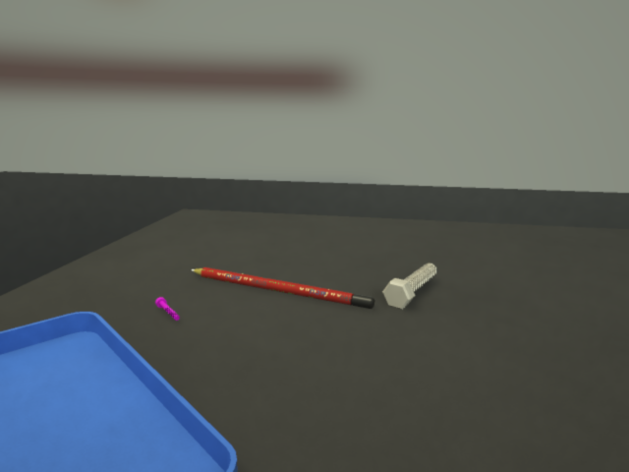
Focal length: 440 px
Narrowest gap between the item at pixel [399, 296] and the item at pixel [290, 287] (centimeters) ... 0.7 cm
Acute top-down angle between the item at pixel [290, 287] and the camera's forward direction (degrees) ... 66°
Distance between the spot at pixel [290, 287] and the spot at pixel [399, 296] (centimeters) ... 6.8 cm
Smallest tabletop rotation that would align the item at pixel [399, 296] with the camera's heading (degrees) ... 35°
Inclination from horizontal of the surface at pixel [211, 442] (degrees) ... 90°
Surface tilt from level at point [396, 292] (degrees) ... 90°
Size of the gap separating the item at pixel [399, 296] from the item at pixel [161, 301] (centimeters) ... 11.8 cm
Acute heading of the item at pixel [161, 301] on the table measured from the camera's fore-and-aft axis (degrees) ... 38°
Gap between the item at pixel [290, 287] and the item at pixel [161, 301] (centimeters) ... 4.4 cm
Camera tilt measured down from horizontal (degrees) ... 16°
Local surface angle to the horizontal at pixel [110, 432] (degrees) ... 0°
